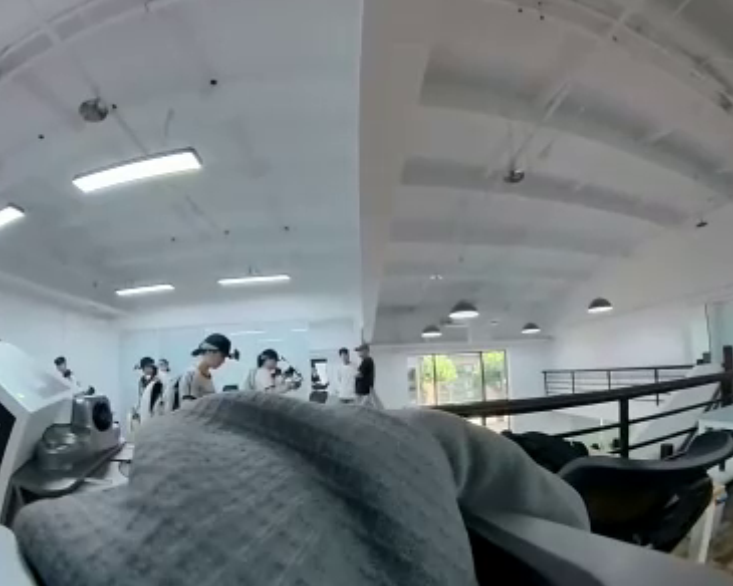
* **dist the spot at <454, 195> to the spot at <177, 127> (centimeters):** 357
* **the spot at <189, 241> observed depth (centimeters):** 546
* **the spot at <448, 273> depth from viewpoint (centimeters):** 636
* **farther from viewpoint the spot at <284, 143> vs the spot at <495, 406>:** spot at <284, 143>
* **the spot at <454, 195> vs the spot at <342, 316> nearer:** spot at <454, 195>
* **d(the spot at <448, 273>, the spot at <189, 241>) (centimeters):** 509
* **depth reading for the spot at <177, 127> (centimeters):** 291
